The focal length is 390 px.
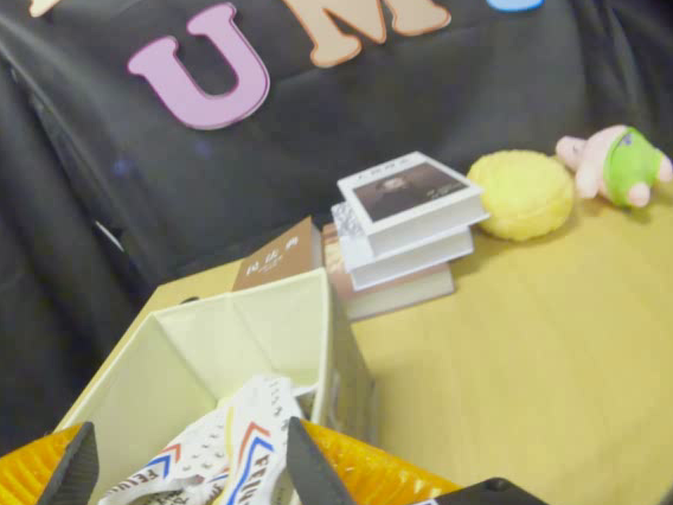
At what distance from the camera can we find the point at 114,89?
825mm

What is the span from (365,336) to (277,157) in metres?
0.61

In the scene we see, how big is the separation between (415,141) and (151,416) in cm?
83.2

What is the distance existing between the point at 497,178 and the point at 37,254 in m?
0.95

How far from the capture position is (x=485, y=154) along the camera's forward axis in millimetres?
874

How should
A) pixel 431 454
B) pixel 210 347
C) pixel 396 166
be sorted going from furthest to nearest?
pixel 396 166, pixel 210 347, pixel 431 454

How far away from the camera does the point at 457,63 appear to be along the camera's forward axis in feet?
2.54

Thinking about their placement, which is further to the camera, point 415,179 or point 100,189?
point 100,189

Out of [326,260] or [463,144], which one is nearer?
[326,260]

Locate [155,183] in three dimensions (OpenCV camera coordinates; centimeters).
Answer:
(-46.1, -21.8, 92.7)

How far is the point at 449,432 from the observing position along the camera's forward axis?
0.31 metres

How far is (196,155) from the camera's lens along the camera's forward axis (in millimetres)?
907

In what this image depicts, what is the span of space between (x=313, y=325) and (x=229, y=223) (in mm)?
699

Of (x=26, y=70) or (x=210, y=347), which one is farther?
(x=26, y=70)

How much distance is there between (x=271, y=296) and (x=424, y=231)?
23.9 centimetres

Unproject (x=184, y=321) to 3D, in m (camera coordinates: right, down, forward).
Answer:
(-0.150, 0.080, 0.361)

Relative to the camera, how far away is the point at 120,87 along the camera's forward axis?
2.705ft

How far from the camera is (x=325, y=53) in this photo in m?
0.79

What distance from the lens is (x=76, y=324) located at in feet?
2.47

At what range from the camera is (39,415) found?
1.772 feet

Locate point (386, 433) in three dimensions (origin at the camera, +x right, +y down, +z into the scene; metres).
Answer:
(0.060, 0.187, 0.330)

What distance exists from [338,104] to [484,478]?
2.770 feet

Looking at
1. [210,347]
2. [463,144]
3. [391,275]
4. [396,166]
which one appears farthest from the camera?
[463,144]
